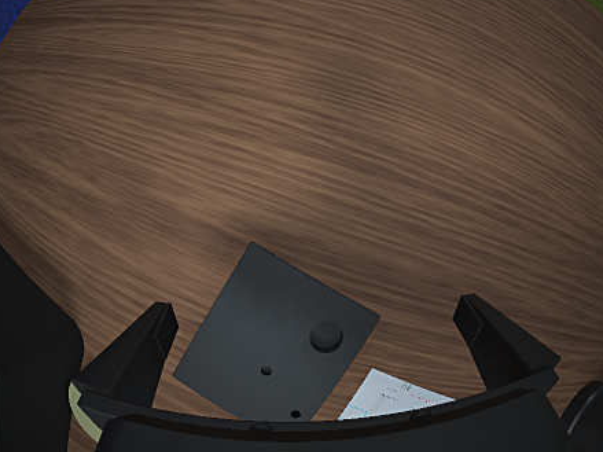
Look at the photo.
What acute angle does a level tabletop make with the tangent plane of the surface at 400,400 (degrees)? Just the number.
0
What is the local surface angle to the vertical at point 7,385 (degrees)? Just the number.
0
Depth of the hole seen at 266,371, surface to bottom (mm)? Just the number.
6
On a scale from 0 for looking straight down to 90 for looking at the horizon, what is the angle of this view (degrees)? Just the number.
5
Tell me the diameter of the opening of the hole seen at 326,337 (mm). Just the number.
20
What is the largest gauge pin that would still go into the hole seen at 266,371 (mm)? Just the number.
7
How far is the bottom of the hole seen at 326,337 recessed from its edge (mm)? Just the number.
11
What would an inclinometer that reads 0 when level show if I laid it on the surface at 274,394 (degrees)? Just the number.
0
